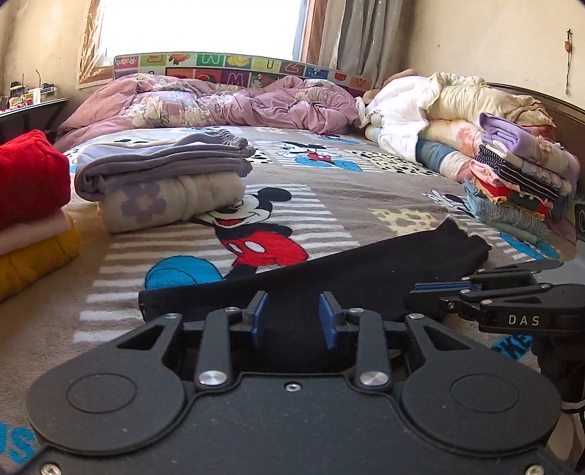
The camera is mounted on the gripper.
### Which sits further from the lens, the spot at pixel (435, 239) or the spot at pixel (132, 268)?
spot at pixel (435, 239)

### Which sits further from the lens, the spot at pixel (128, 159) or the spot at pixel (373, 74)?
spot at pixel (373, 74)

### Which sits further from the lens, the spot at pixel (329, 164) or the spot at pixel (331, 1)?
spot at pixel (331, 1)

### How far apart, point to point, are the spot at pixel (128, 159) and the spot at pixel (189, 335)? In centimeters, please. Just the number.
26.8

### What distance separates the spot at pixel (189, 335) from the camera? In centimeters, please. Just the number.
8.9

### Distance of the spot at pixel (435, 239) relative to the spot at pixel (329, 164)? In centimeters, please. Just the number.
43.7

